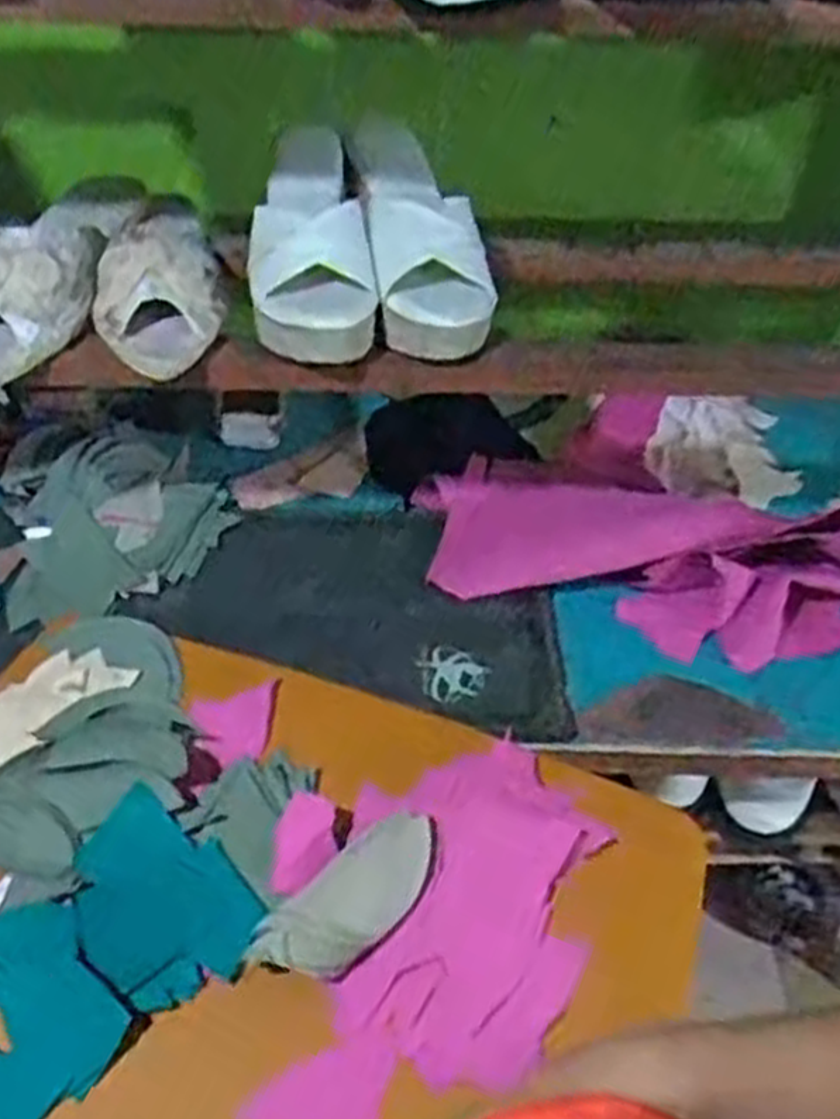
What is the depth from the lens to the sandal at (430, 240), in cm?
77.6
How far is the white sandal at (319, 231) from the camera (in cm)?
79.0
